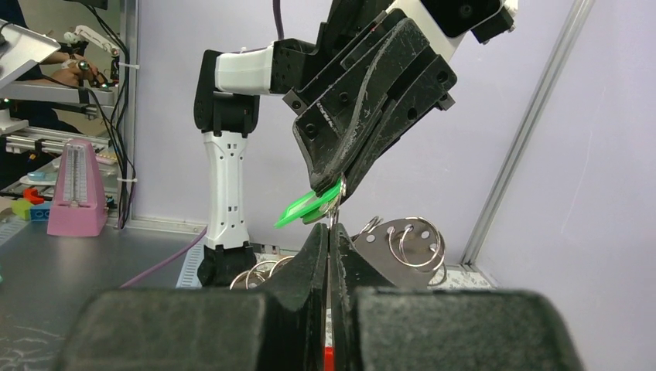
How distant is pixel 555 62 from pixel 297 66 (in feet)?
2.826

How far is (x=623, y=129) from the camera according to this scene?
0.715 metres

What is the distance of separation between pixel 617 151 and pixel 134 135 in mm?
1074

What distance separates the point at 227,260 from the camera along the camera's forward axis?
1.836 feet

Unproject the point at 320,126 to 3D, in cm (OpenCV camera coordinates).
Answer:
(-0.7, -4.2, 22.1)

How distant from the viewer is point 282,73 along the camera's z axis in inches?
14.26

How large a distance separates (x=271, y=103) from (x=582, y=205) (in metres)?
0.772

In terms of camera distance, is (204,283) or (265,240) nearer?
(204,283)

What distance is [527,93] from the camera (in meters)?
0.924

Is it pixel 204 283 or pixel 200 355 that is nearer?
pixel 200 355

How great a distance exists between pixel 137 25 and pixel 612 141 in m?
1.046

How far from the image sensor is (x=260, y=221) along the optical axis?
36.00 inches

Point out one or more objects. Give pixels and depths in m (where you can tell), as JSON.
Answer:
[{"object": "keyring", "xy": [408, 246]}, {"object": "green key", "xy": [304, 209], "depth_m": 0.167}]

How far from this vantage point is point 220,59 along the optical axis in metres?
0.489

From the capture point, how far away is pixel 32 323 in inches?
20.06

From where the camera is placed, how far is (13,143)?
1042 mm

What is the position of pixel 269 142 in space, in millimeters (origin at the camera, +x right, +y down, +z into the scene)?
(-154, -117, 840)

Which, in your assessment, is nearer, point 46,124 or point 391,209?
point 391,209
